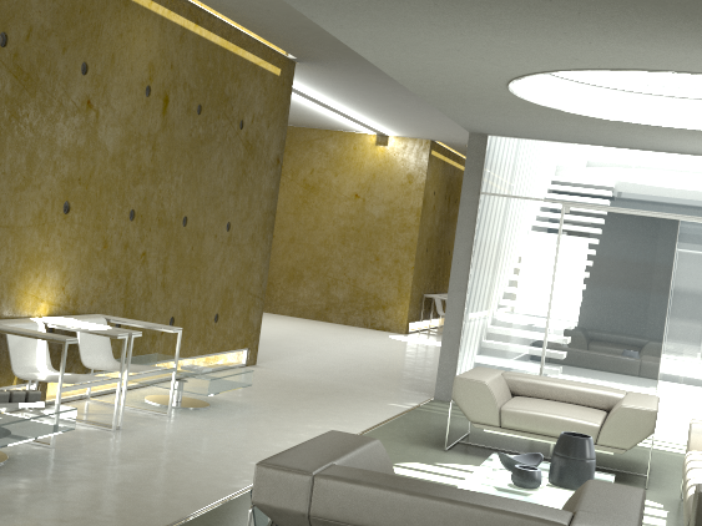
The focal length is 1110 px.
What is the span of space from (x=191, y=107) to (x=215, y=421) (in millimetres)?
2881

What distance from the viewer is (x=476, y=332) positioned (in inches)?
436

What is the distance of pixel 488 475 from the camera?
6.65 metres

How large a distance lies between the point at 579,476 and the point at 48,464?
10.1 ft

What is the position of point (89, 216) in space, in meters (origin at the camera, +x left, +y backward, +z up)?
(1.95, -8.15, 0.35)

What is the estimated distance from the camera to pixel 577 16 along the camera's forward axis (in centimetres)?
535

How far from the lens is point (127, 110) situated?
8.50 meters

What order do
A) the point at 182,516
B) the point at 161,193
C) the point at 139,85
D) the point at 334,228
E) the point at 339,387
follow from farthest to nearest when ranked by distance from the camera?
1. the point at 334,228
2. the point at 339,387
3. the point at 161,193
4. the point at 139,85
5. the point at 182,516

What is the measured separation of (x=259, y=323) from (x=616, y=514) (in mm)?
7867

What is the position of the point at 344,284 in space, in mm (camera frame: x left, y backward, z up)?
(109, -18902, -371)

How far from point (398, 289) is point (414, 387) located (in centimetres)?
679

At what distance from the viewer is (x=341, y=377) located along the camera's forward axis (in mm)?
11898

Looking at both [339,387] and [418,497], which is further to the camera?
[339,387]

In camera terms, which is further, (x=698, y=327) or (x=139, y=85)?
(x=698, y=327)

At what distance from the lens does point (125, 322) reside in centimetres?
834

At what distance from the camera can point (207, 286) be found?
1043cm

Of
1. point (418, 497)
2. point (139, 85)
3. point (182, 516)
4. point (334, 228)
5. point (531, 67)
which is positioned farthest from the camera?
point (334, 228)

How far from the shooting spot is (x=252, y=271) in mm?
11493

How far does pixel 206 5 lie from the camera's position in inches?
368

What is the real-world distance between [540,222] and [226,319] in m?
3.25

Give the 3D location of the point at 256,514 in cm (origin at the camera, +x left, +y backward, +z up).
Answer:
(44, -512, -116)

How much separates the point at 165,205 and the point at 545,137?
379cm

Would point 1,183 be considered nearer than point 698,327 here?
Yes
